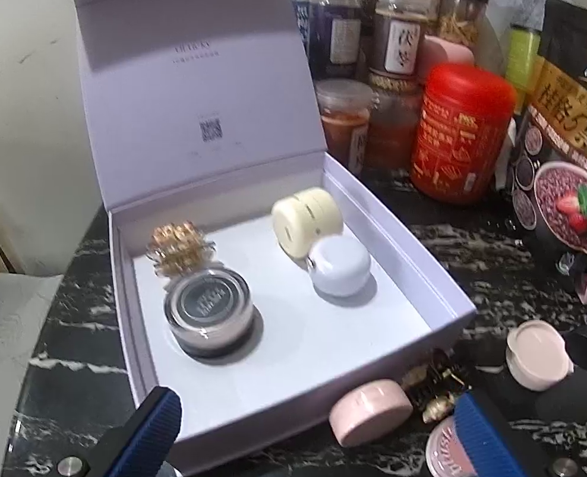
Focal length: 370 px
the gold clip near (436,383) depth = 0.204 m
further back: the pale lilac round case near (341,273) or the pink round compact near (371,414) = The pale lilac round case
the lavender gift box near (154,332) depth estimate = 0.270 m
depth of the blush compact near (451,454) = 0.189 m
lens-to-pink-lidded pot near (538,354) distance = 0.232 m
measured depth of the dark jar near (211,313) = 0.250 m
